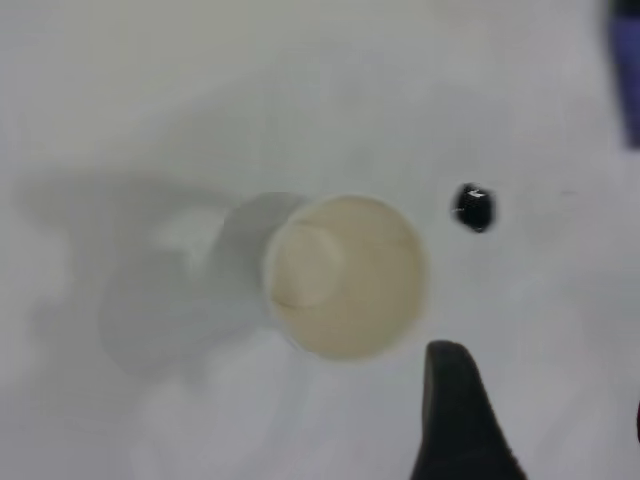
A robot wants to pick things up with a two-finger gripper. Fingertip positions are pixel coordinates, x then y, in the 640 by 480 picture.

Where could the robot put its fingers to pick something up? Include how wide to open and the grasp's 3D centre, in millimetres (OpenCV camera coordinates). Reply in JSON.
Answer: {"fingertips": [[323, 237], [361, 173]], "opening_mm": 49, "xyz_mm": [10, -27, 391]}

